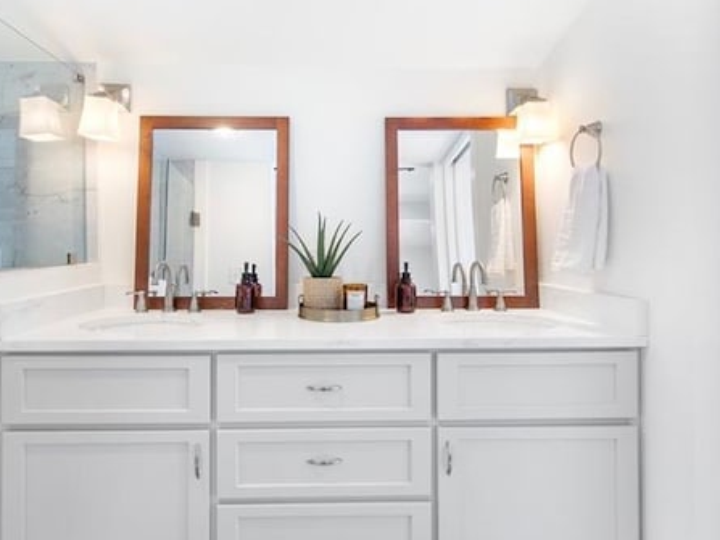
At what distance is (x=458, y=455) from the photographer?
1606mm

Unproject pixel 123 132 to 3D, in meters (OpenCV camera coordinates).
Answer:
(-0.98, -0.57, 2.15)

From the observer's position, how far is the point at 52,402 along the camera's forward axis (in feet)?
4.94

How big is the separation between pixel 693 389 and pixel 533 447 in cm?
44

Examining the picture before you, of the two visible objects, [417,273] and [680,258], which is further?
[417,273]

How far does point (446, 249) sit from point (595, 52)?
0.87 meters

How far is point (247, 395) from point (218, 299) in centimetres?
72

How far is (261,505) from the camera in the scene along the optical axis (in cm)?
156

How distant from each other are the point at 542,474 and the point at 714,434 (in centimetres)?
46

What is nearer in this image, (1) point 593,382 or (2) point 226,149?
(1) point 593,382

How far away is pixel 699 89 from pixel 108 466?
185 centimetres

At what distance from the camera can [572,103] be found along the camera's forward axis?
201cm

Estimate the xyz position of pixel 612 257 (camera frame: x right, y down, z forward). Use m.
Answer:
(0.80, -0.04, 1.79)

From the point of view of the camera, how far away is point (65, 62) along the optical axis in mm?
1955

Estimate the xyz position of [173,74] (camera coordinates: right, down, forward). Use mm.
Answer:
(-774, -807, 2157)

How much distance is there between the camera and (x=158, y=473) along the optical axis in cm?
154

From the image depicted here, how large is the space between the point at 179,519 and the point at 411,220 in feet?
4.44

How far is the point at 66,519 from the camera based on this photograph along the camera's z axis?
152 cm

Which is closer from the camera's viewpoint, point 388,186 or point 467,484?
point 467,484

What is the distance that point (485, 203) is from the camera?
2243 mm

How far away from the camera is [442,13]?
1.95 meters
